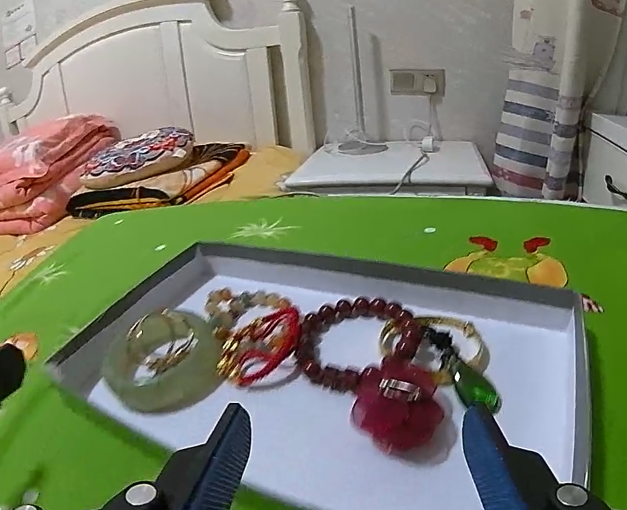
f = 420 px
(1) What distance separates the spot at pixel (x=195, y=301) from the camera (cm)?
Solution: The spot at pixel (x=195, y=301) sits about 32 cm away.
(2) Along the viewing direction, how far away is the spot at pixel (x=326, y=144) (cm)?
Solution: Looks like 144 cm.
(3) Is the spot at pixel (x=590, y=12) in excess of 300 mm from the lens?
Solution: yes
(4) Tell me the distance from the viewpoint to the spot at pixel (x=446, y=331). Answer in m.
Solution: The depth is 0.23 m.
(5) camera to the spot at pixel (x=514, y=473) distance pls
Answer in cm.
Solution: Maybe 7 cm.
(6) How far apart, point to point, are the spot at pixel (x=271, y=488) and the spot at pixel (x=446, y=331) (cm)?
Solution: About 13 cm, straight-line.
